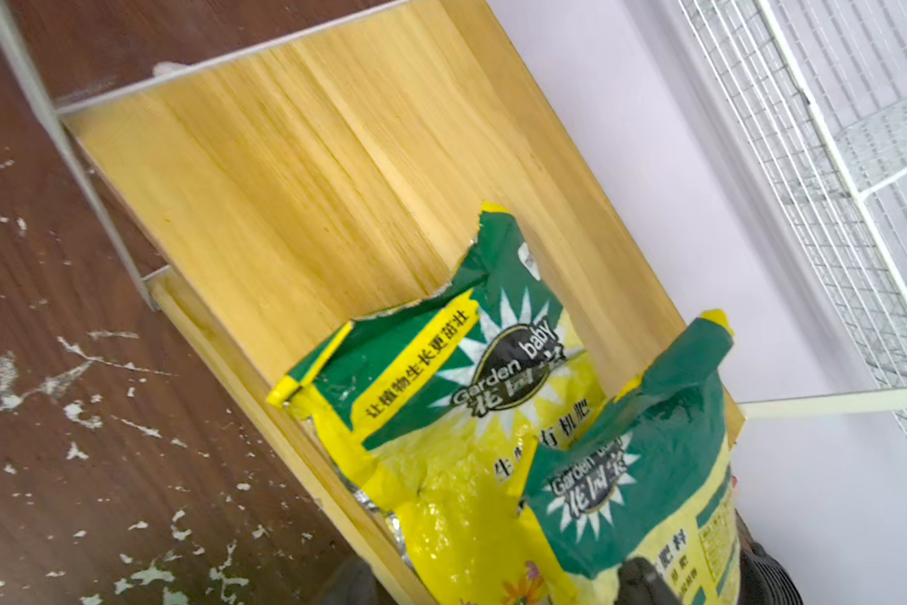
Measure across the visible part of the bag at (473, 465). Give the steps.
Physical size ≈ 9.3 cm
Edges: (388, 525), (596, 381)
Size in the image = √((596 - 388)² + (525 - 381)²) = 253 px
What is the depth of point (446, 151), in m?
0.216
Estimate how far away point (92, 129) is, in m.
0.148
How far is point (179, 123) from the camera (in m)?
0.162
